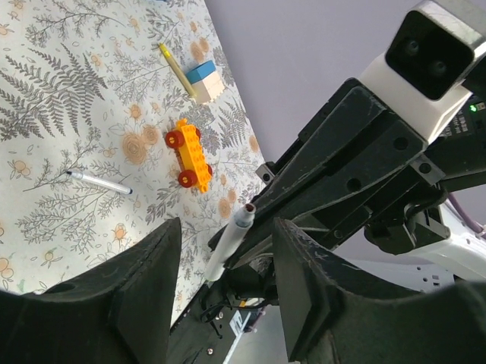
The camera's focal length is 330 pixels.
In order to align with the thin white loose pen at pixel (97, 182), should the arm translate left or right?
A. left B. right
A
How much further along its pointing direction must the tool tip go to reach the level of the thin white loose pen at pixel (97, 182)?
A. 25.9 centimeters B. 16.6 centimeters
B
